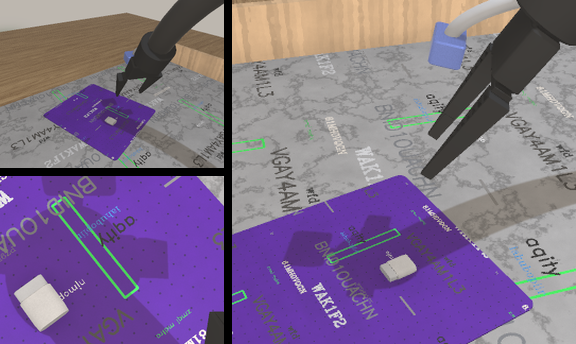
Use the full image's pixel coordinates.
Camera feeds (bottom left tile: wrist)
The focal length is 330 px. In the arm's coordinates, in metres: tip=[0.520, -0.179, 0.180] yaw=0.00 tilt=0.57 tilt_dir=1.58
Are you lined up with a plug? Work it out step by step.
Plug: pixel (41, 303)
Where the gripper would land: (103, 341)
Offset right in the picture ≈ -0.044 m
Offset up in the picture ≈ 0.025 m
Picture right, in the arm's axes = (cos(yaw), sin(yaw)) = (cos(0.00), sin(0.00)) = (1.000, 0.000)
Picture up, in the arm's axes = (-sin(yaw), cos(yaw)) = (0.000, 1.000)
Move = offset right · picture right + offset up · picture up = -0.044 · (1.000, 0.000) + 0.025 · (0.000, 1.000) = (-0.044, 0.025) m
Target = tip + move = (0.520, -0.179) + (-0.044, 0.025) = (0.476, -0.154) m
Length of the move = √((-0.044)² + 0.025²) = 0.051 m
Lined up (within 0.02 m)? 0.051 ≥ 0.02, so no
